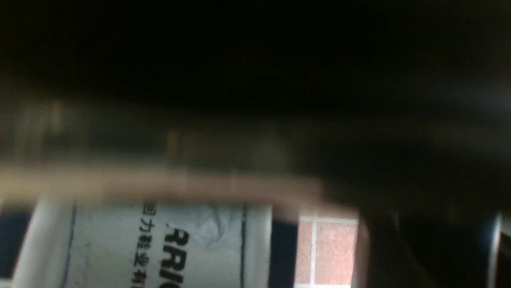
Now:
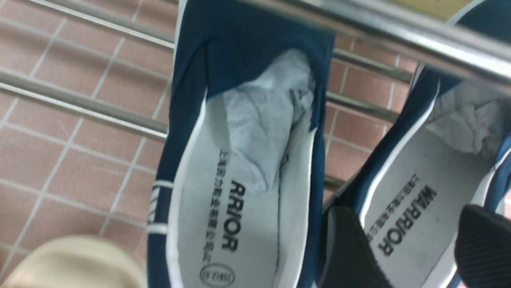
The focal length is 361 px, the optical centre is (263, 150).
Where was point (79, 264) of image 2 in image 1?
out of view
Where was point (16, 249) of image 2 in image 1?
out of view
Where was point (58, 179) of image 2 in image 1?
out of view
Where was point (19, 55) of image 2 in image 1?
out of view
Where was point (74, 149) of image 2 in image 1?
out of view
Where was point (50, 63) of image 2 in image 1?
out of view
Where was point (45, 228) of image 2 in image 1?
out of view
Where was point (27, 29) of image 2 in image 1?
out of view
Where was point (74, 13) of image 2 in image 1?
out of view
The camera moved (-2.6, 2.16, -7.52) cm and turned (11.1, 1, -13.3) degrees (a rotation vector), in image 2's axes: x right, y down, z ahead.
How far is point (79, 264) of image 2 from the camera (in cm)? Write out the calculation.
Same point in image 1: out of view, so can't triangulate
Depth ≈ 23.4 cm
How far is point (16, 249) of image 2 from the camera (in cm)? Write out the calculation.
Same point in image 1: out of view, so can't triangulate
Depth ≈ 24.4 cm
